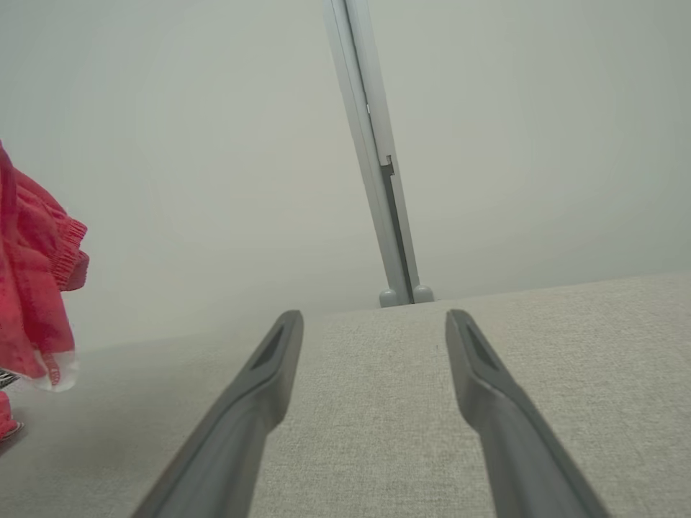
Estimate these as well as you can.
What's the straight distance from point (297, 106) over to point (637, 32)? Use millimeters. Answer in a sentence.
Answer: The distance of point (297, 106) from point (637, 32) is about 531 millimeters.
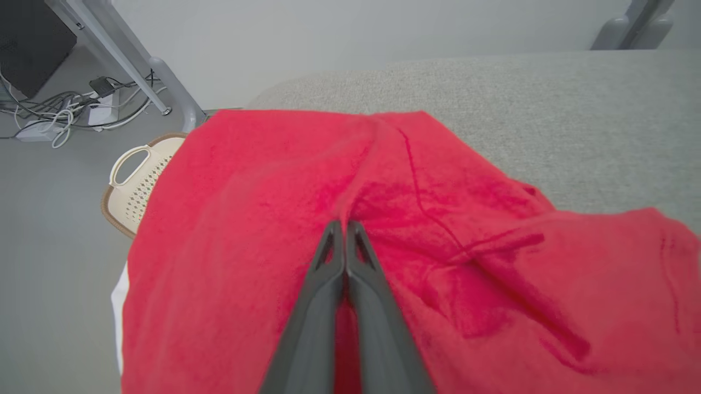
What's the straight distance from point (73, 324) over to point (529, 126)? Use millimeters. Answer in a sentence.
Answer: The distance of point (73, 324) from point (529, 126) is about 920 millimeters.
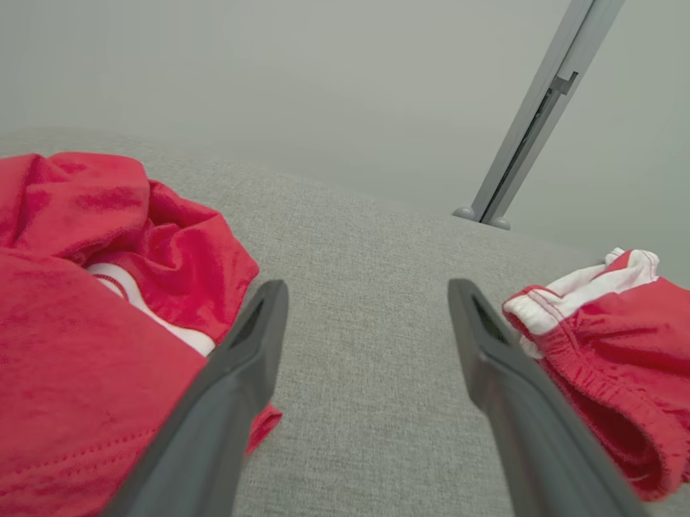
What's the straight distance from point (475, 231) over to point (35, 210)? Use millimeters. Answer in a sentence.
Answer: The distance of point (475, 231) from point (35, 210) is about 333 millimeters.
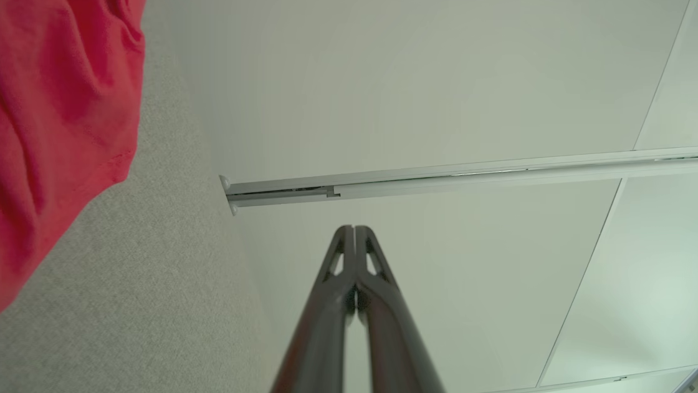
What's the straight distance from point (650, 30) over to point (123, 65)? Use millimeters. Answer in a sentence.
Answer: The distance of point (650, 30) from point (123, 65) is about 926 millimeters.
